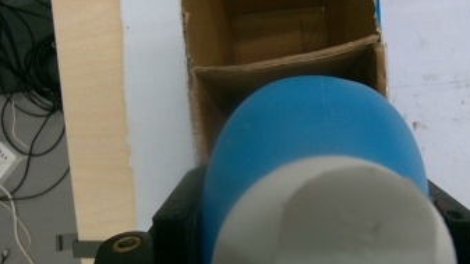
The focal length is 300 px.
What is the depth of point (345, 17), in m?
0.22
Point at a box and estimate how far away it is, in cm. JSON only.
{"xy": [261, 39], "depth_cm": 31.2}
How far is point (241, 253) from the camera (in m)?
0.06
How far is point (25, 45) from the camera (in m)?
1.01
